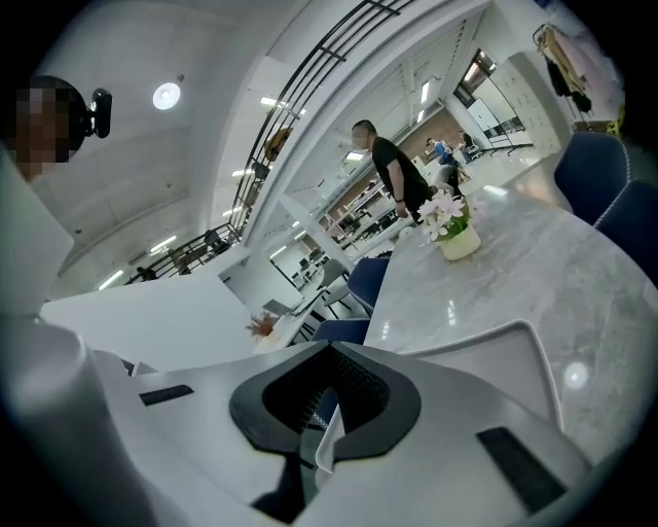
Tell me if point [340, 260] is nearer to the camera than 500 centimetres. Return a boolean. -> true
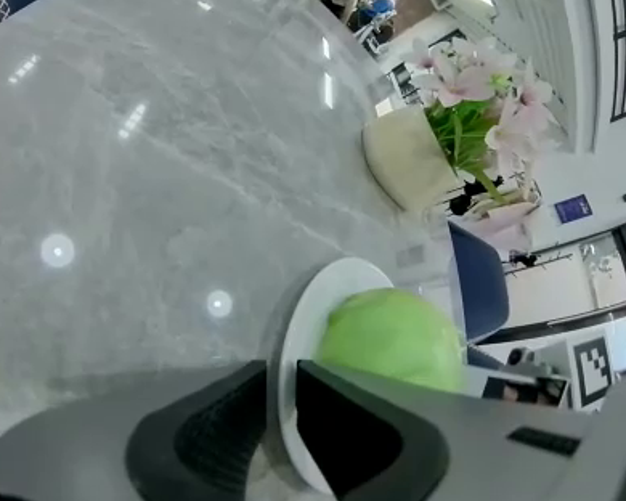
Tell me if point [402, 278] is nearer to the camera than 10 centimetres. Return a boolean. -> false
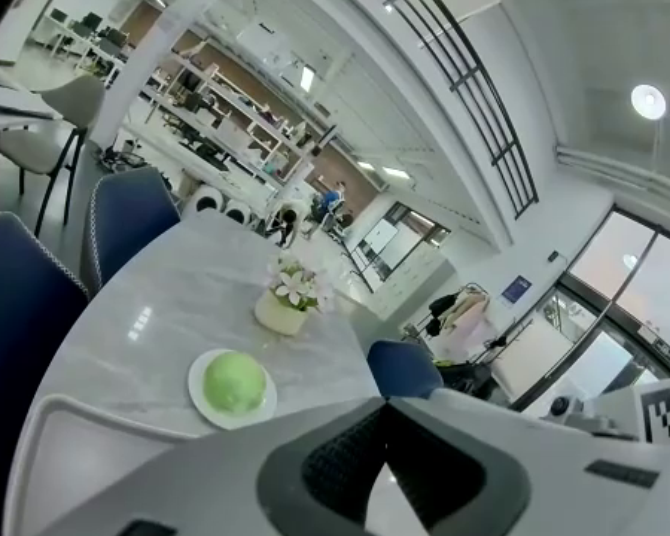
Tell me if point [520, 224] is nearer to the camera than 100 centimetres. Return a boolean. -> false
